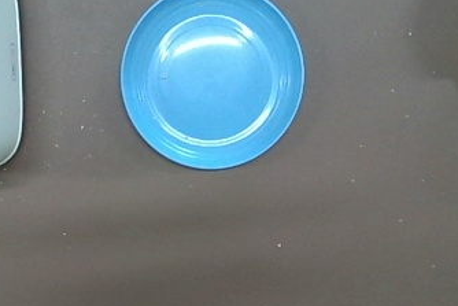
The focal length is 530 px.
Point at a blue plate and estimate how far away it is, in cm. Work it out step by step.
Pixel: (211, 74)
Edge pixels: (121, 75), (303, 75)
Size in the image = 303 - 121 = 182 px
Physical size ≈ 19.8 cm
Depth = focal length · physical size / size in the image = 530 · 19.8 / 182 = 57.7 cm
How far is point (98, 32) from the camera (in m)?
0.59
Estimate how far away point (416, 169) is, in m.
0.62
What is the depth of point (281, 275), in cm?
64.7
